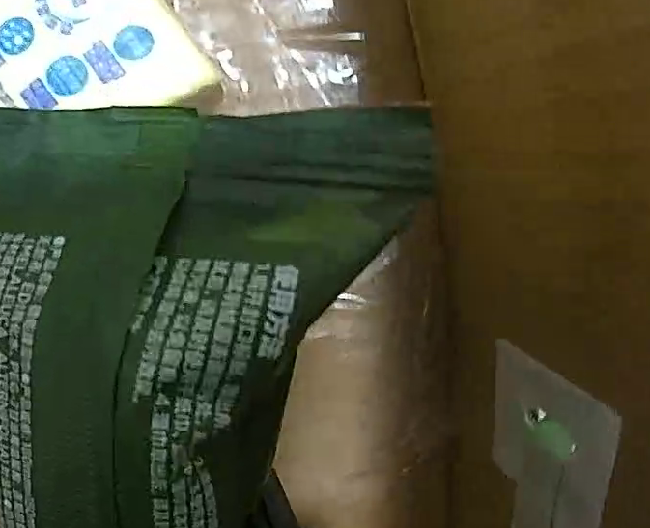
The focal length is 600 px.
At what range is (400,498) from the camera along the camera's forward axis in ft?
0.561

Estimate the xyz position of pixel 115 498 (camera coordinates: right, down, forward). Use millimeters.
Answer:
(-25, 29, 66)

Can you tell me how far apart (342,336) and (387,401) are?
2.4cm

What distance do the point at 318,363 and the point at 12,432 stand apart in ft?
0.337

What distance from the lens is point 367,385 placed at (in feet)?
0.537

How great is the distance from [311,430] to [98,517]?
100 millimetres

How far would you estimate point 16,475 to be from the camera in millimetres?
65

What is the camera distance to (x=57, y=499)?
0.065 meters

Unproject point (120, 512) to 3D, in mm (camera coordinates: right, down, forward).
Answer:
(-24, 31, 66)

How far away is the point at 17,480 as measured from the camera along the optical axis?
2.55 inches

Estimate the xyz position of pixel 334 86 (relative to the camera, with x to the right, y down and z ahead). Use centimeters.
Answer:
(0.4, -4.5, 14.7)

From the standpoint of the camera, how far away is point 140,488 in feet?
0.216

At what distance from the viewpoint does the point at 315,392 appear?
16.0 cm

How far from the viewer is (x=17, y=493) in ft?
0.213

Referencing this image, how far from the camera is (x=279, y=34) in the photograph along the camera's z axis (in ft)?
0.470

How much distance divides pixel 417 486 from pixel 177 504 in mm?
119
